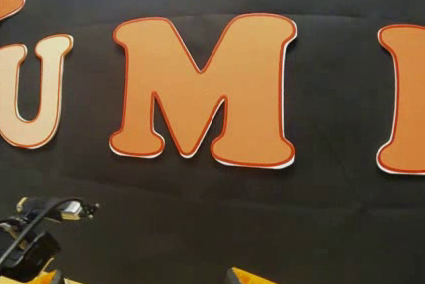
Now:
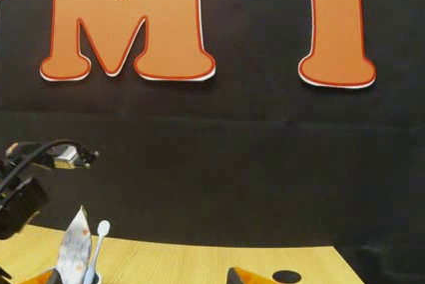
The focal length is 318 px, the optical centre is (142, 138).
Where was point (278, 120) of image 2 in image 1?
[352, 209]
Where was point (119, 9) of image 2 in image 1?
[197, 86]
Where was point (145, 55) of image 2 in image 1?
[222, 138]
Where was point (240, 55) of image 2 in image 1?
[321, 141]
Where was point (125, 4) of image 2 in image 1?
[204, 80]
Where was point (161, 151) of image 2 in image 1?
[231, 235]
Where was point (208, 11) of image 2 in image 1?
[291, 92]
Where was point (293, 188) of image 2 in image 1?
[356, 273]
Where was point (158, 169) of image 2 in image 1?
[226, 251]
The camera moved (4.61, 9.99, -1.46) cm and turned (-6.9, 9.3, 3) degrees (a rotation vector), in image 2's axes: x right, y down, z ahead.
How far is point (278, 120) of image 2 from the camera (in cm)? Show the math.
In image 1: (352, 209)
Lens distortion: too large to triangulate
Depth: about 53.6 cm
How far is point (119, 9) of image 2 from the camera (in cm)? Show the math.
In image 1: (197, 86)
Lens distortion: too large to triangulate
Depth: about 56.8 cm
